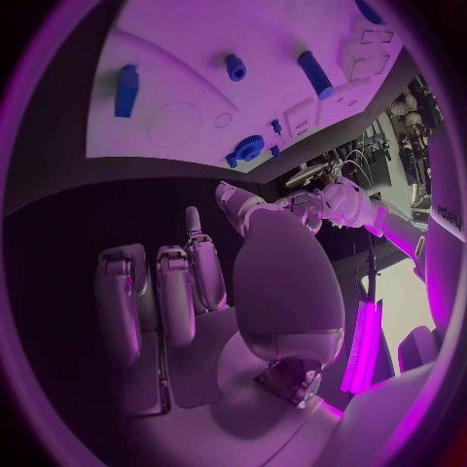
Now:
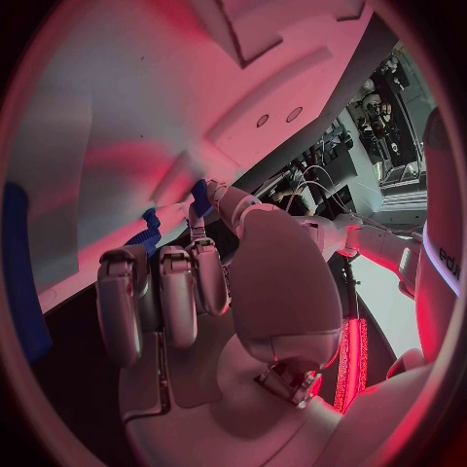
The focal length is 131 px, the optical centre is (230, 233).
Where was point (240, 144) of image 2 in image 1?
[326, 108]
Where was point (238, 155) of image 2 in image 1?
[322, 114]
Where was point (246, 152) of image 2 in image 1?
[325, 115]
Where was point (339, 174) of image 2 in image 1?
[374, 179]
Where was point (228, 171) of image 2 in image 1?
[312, 123]
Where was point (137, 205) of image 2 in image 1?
[280, 111]
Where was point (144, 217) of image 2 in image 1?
[272, 122]
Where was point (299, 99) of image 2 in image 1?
[355, 96]
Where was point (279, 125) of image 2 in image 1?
[343, 106]
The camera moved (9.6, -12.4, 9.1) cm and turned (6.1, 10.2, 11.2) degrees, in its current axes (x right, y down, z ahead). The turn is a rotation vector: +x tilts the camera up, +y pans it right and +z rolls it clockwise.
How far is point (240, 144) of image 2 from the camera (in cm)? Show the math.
Same point in image 1: (326, 108)
Lens distortion: too large to triangulate
Estimated depth ≈ 11.0 cm
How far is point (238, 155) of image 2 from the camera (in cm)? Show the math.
Same point in image 1: (322, 114)
Lens distortion: too large to triangulate
Estimated depth ≈ 12.9 cm
